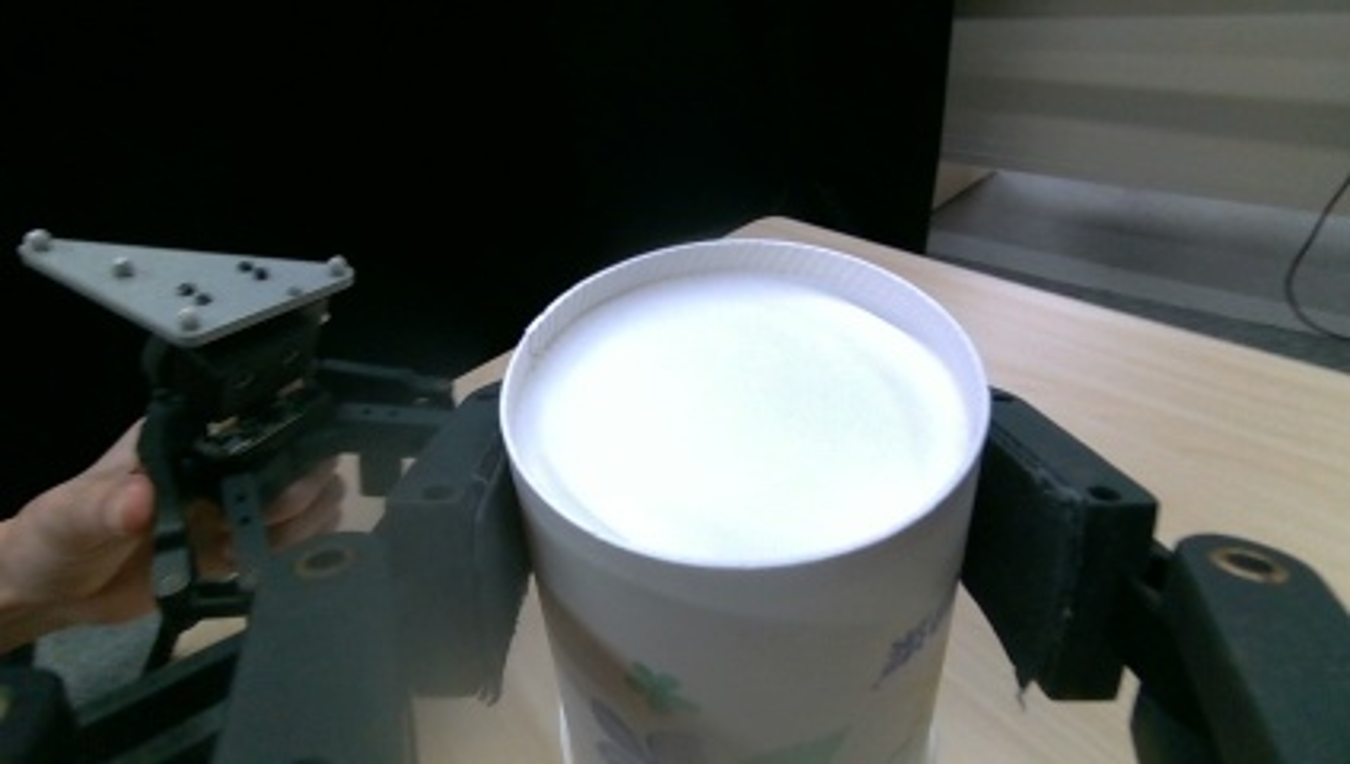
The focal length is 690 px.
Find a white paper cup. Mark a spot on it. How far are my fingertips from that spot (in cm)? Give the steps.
Where the fingertips would meet: at (728, 421), depth ≈ 11.2 cm
White paper cup: at (746, 389), depth ≈ 8.4 cm
Forward = object depth − fingertip depth = 8.4 − 11.2 = -2.8 cm
Right of the fingertips ≈ 0.0 cm
Down from the fingertips ≈ -0.5 cm
Distance = √(forward² + right² + down²) = √((-2.8)² + 0.0² + (-0.5)²) = 2.8 cm
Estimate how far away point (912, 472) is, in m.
0.074
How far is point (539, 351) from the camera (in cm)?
8.9
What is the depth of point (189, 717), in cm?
6.4
